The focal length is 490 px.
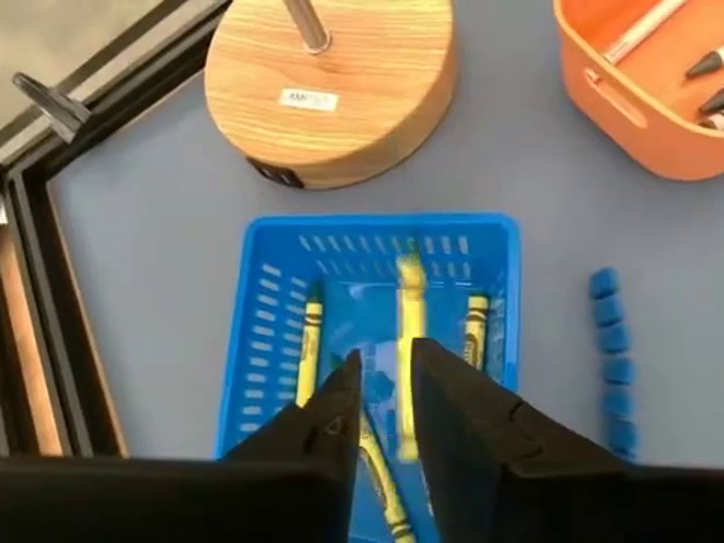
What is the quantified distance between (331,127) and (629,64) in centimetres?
14.5

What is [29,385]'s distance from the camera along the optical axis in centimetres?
29.2

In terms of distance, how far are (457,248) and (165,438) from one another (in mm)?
188

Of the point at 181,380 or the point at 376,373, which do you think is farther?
the point at 181,380

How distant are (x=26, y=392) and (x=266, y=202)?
0.195 meters

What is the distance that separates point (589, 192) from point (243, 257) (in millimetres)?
162

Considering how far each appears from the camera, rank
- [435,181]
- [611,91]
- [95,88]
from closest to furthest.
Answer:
[611,91] → [435,181] → [95,88]

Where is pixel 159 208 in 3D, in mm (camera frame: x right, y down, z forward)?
(-128, -39, 299)

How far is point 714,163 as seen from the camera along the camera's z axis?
195 millimetres

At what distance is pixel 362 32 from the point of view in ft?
0.821

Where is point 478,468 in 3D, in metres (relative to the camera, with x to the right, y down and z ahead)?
(0.016, 0.027, 0.067)

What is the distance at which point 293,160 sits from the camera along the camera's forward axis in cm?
24.3

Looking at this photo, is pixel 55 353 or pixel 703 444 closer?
pixel 703 444

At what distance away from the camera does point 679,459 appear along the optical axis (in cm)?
20.1

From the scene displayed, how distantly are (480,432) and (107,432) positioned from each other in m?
0.265

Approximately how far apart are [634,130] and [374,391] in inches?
6.21

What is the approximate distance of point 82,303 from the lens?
298 mm

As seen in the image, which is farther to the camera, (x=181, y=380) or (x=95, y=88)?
(x=95, y=88)

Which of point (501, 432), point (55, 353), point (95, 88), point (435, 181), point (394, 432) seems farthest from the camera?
point (95, 88)

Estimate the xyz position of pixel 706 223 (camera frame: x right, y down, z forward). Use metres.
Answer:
(0.148, -0.020, 0.219)

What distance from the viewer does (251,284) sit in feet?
0.683

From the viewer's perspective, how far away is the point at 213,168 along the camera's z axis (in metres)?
0.295

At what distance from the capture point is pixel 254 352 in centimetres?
21.0
